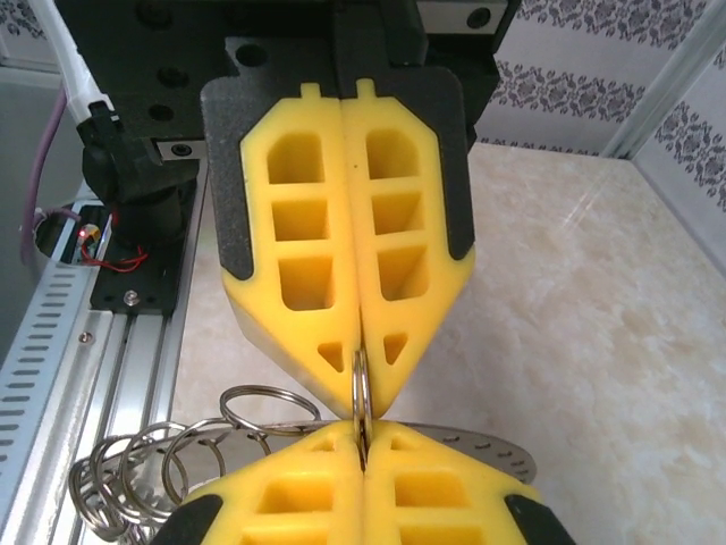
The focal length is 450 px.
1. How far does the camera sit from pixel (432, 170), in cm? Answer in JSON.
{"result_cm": 9.2}
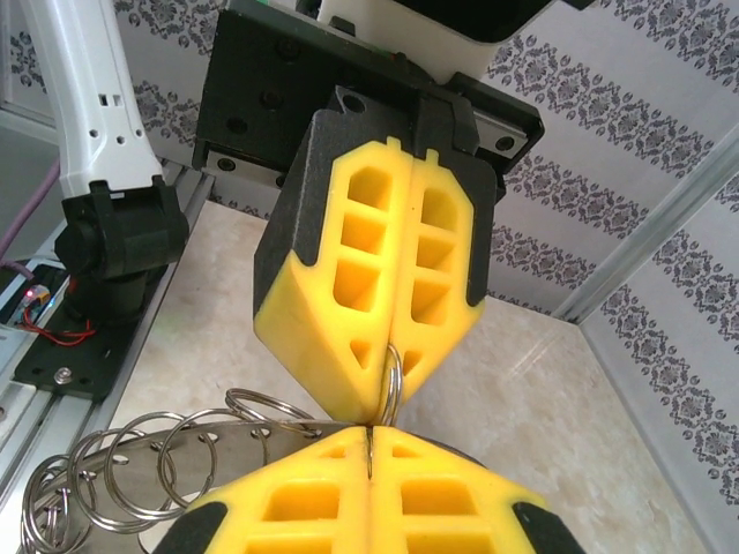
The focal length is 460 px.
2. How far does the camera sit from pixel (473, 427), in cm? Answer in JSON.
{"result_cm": 54.7}
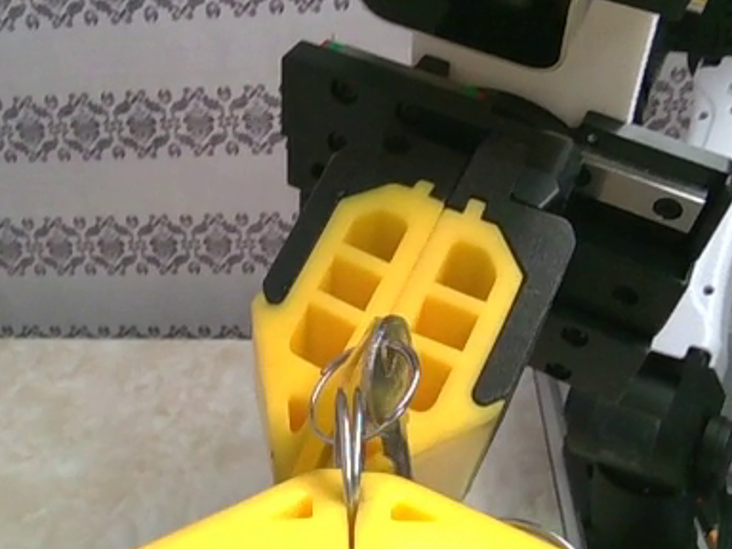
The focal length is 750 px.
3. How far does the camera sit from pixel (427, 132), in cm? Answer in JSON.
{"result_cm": 16.5}
